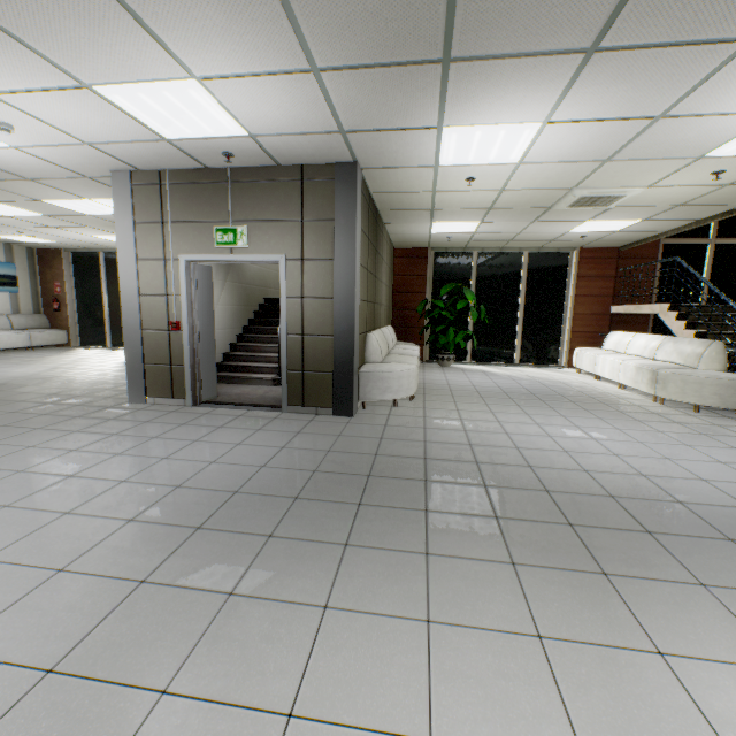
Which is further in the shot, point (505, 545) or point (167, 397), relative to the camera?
point (167, 397)

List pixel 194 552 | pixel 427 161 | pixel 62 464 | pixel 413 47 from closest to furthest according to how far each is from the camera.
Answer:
pixel 194 552 → pixel 413 47 → pixel 62 464 → pixel 427 161

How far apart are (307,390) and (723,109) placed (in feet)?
16.9

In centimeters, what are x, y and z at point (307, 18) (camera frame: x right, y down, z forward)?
(-39, -224, 236)

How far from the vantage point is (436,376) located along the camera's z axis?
8500 millimetres

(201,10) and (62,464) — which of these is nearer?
(201,10)

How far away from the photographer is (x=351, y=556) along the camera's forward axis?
7.22 feet

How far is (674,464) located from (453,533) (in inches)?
111

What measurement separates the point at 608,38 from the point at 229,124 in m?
3.29

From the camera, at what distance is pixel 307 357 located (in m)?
5.08

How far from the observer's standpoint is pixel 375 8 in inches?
89.2

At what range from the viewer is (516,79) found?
2.92 metres

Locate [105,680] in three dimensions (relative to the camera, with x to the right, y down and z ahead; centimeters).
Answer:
(-103, 122, 144)

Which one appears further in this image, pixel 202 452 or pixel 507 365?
pixel 507 365

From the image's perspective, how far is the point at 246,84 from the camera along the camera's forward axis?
3061 millimetres

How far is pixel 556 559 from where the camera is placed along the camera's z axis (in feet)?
7.25

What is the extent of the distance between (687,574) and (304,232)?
4.83 metres

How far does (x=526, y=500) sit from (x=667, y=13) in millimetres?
3334

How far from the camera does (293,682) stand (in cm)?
145

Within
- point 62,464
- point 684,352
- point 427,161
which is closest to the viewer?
point 62,464

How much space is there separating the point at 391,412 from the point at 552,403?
113 inches

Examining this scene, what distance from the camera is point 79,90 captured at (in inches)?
126

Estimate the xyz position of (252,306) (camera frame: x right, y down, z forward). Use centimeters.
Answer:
(-282, -150, 898)
